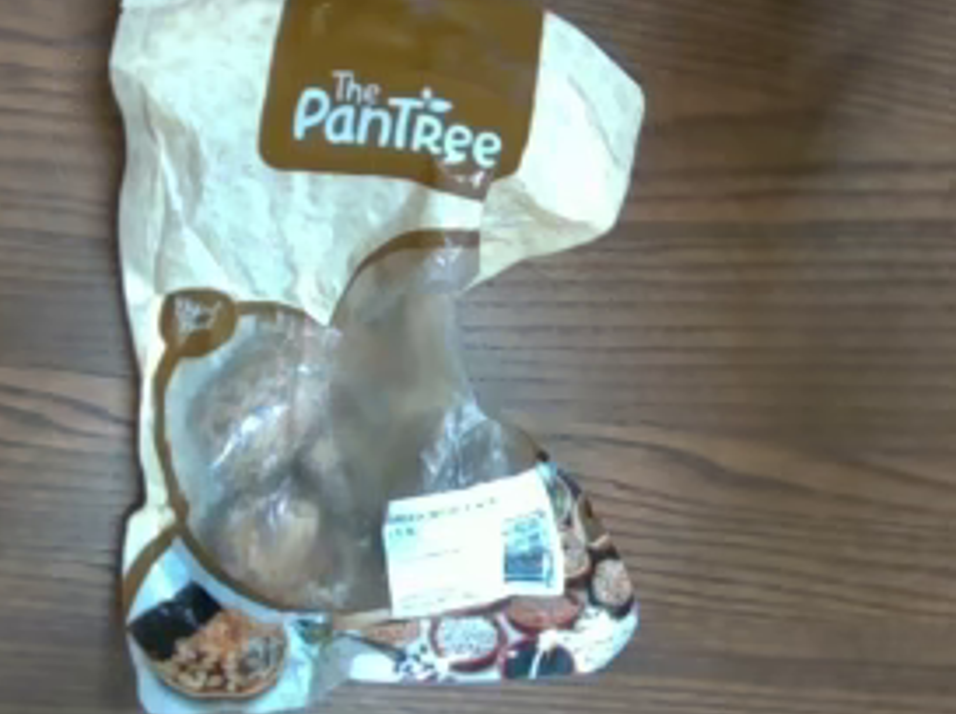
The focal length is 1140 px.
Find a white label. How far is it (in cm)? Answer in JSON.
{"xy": [470, 540], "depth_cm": 30.6}
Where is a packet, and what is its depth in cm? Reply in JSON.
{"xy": [376, 120], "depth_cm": 28.9}
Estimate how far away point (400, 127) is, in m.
0.290
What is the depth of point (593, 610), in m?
0.327
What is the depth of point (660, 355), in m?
0.381
